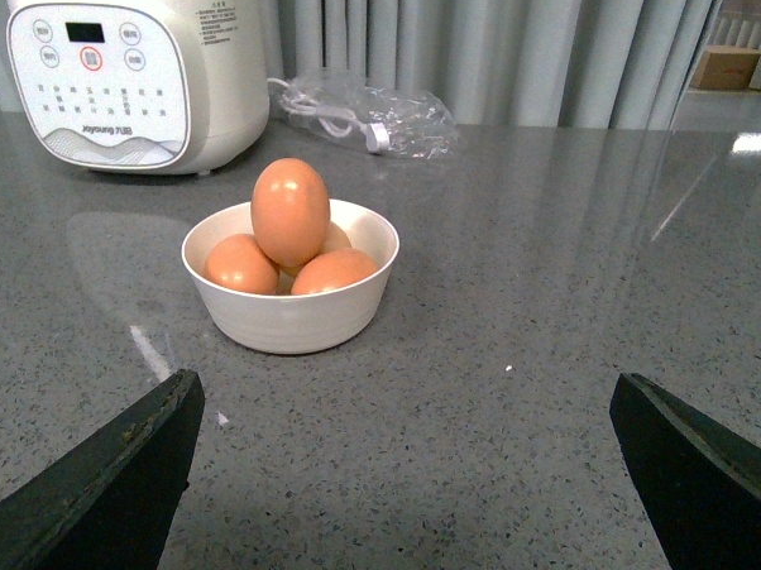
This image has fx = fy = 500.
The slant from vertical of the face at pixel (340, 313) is 16 deg.
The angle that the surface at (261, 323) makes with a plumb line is 15 deg.
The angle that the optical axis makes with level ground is 32 deg.
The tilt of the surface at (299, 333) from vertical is 15 deg.
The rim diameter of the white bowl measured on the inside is 11.0cm.
